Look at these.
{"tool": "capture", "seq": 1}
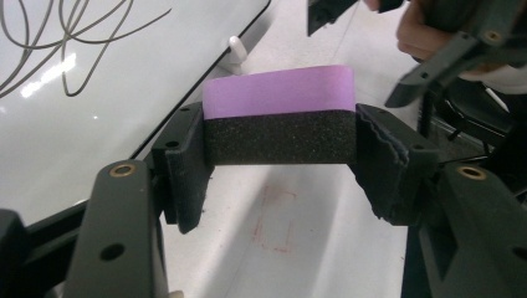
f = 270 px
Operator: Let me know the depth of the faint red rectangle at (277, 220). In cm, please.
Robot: 19.1 centimetres
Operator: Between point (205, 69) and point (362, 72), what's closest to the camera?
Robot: point (205, 69)
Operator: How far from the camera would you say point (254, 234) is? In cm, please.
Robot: 18.2 centimetres
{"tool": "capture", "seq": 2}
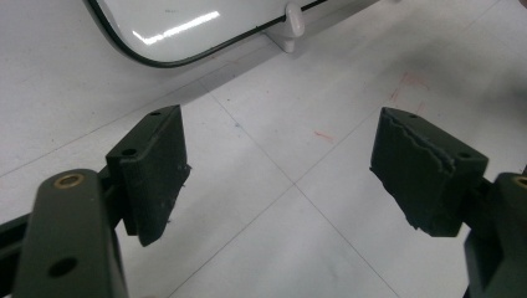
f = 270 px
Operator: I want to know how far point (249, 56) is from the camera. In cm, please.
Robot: 19.9 centimetres
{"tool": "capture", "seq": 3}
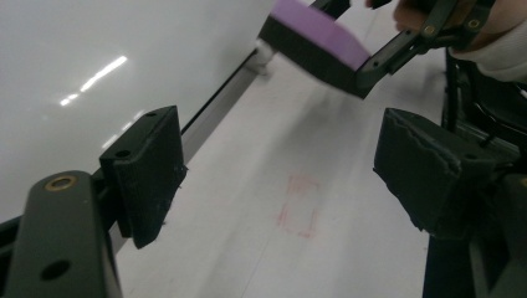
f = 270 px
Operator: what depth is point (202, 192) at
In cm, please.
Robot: 19.5 centimetres
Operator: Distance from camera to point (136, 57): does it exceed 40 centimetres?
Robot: no
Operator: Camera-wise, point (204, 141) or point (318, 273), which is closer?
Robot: point (318, 273)
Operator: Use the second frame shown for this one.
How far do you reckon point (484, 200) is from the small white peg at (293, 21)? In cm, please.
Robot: 15.8 centimetres
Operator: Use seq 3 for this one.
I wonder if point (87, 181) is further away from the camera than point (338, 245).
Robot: no
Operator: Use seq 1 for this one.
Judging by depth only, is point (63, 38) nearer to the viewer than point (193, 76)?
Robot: yes
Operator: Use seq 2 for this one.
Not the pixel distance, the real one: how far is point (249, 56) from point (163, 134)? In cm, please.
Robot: 13.1 centimetres
